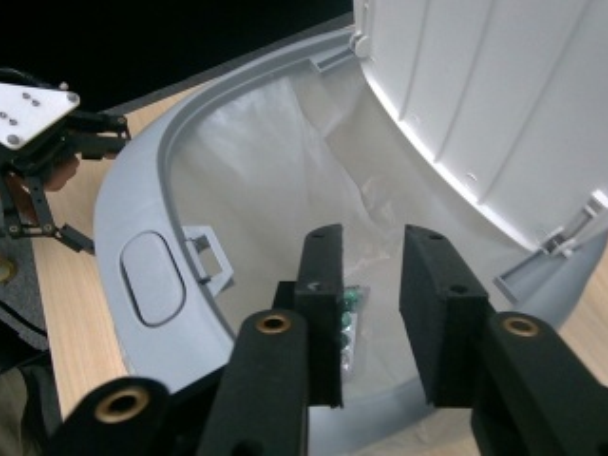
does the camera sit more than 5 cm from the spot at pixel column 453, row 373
yes

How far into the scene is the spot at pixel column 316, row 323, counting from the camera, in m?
The spot at pixel column 316, row 323 sits about 0.075 m away.

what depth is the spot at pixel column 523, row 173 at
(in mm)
I'd estimate 160 mm.

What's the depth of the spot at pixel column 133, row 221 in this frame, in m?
Approximately 0.180 m.

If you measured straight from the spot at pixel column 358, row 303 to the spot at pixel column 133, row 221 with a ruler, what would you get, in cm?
My estimate is 15.9 cm.

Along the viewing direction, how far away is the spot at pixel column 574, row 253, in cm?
Close to 14.7 cm.

